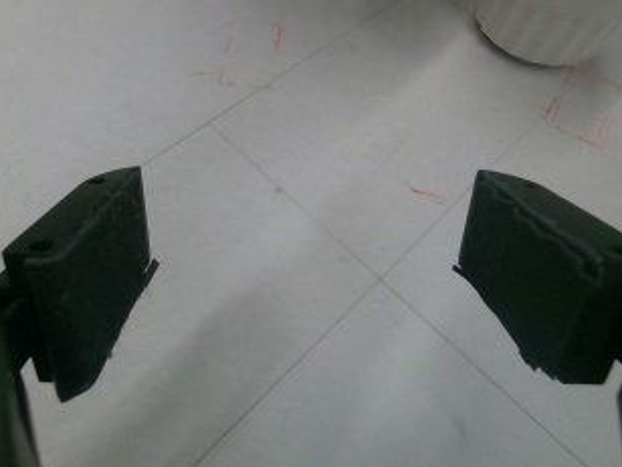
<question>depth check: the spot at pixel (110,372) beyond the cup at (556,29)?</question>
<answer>no</answer>
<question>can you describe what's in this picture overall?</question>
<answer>it's a view down onto a pale whitish surface with thin straight lines and some faint red marks drawn on it. two dark gripper fingers come in from the left and right. part of a white ribbed object, maybe a cup or small bowl, shows at the top right.</answer>
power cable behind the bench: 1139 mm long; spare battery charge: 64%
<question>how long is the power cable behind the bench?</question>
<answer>the power cable is 1139 mm long.</answer>
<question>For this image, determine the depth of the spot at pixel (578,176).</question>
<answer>0.187 m</answer>
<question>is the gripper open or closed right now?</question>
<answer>the gripper is open, with a wide gap between its fingers.</answer>
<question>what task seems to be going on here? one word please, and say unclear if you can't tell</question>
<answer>unclear</answer>
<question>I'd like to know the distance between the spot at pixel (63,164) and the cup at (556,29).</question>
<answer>0.209 m</answer>
